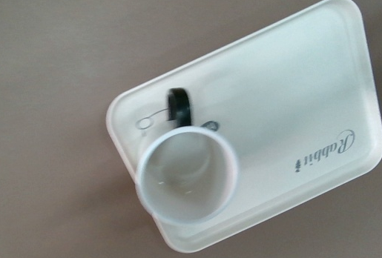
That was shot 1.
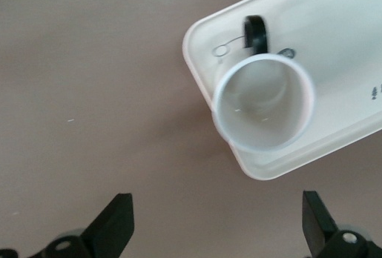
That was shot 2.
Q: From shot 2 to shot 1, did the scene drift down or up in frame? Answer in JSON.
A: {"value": "down"}
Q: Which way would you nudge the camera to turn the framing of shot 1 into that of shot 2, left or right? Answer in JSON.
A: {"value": "left"}
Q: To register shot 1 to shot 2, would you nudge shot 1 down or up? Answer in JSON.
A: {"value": "up"}
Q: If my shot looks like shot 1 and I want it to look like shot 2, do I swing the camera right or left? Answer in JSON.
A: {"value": "left"}
